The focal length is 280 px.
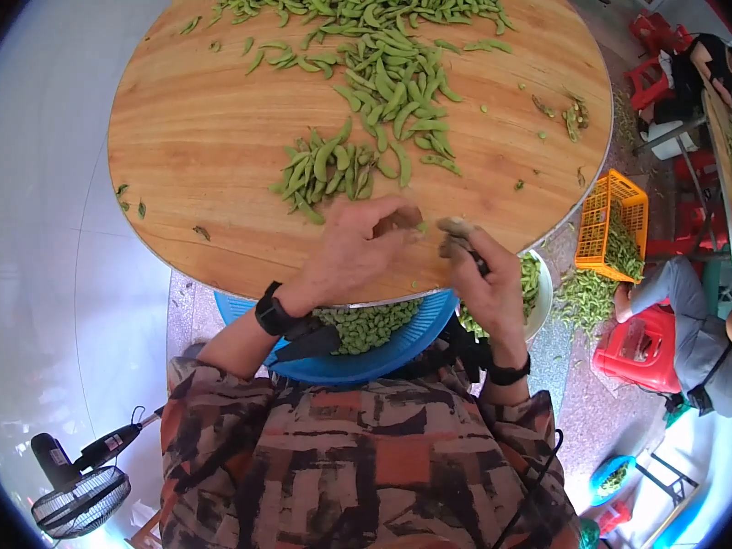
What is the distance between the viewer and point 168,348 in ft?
3.94

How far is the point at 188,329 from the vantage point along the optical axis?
46.22 inches

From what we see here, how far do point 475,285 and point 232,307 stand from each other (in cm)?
35.6

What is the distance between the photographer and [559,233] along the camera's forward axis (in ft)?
3.41

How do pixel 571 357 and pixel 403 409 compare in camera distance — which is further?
pixel 571 357

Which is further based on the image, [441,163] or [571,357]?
[571,357]

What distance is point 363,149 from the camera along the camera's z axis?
0.32 m

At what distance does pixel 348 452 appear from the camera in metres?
0.23

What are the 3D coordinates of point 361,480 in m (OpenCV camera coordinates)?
(-0.005, 0.180, 0.197)

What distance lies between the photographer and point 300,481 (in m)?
0.19

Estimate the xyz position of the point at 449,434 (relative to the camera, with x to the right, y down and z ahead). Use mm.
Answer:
(85, 166, 247)

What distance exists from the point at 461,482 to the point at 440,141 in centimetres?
38.2

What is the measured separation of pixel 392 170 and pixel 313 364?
304 millimetres

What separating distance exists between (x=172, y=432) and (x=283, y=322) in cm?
18.8

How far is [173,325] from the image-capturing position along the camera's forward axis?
3.883 feet

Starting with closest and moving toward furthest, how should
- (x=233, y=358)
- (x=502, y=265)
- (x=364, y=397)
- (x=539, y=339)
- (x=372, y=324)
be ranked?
1. (x=502, y=265)
2. (x=233, y=358)
3. (x=364, y=397)
4. (x=372, y=324)
5. (x=539, y=339)

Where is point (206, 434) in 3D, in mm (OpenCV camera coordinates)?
(-159, 160, 213)

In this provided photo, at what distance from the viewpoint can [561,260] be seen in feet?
3.44

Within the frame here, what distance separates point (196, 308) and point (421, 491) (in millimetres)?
1303

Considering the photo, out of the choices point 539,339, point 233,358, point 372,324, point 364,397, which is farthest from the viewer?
point 539,339

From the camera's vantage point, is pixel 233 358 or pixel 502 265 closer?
pixel 502 265

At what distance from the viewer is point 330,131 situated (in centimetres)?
33.1

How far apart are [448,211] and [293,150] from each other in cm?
21.9
